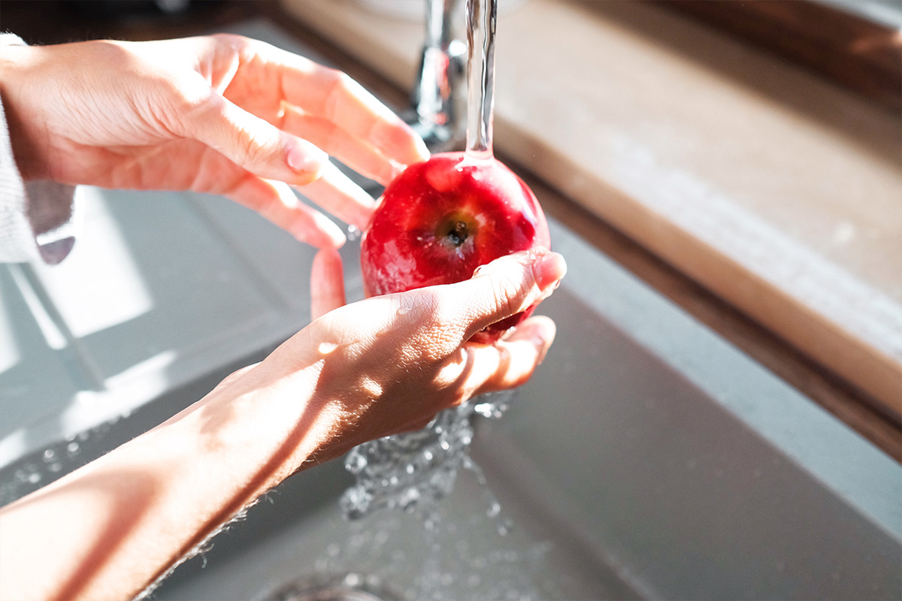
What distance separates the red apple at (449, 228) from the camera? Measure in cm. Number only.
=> 40
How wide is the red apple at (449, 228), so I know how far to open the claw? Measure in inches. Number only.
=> 3
